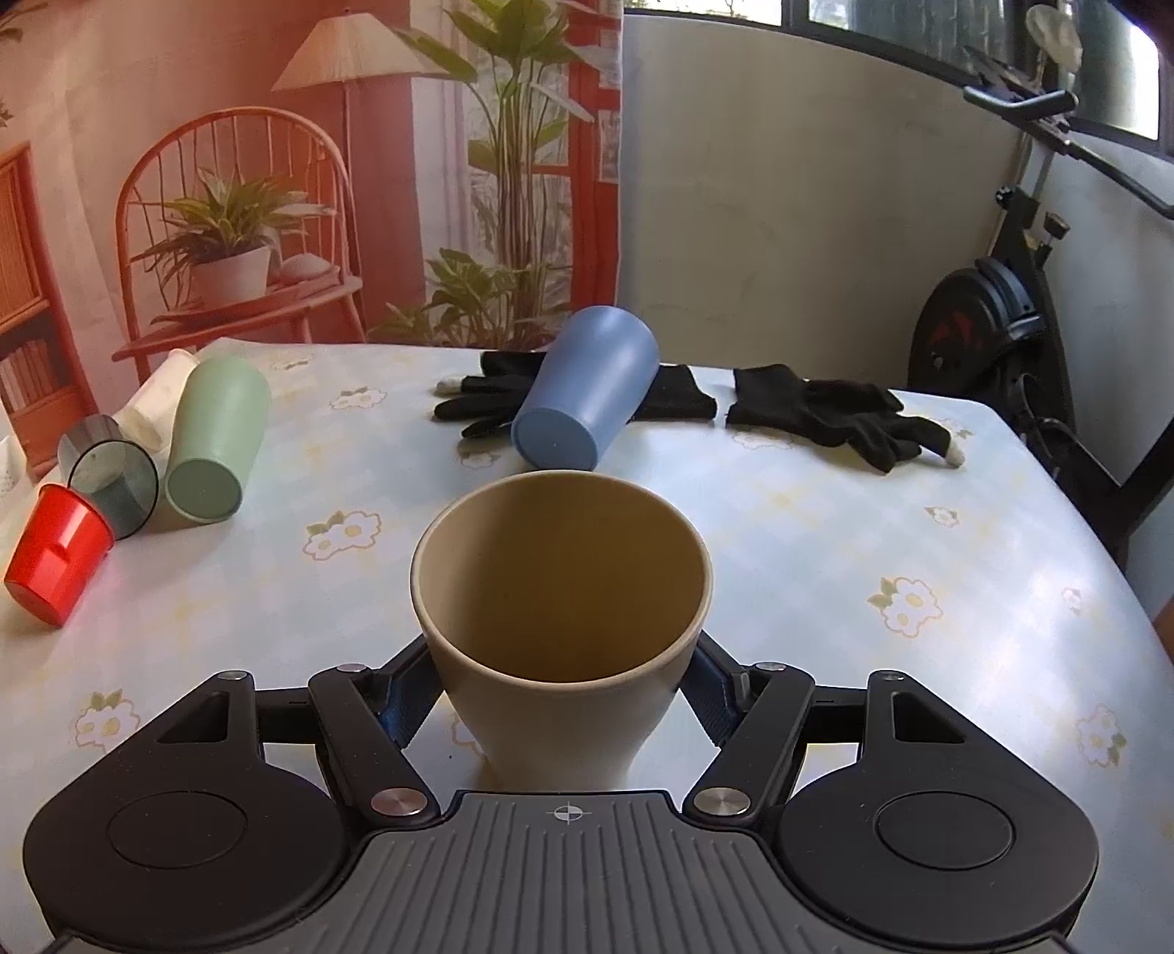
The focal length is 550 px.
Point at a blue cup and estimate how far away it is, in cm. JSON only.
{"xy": [601, 365], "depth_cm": 31.1}
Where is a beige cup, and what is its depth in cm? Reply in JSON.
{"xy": [560, 591], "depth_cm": 14.6}
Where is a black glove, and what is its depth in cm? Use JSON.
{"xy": [825, 412], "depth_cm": 36.0}
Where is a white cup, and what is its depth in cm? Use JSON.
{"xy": [148, 415], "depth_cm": 32.4}
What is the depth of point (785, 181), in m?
1.020
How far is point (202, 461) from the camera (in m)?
0.260
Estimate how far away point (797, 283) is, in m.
1.174
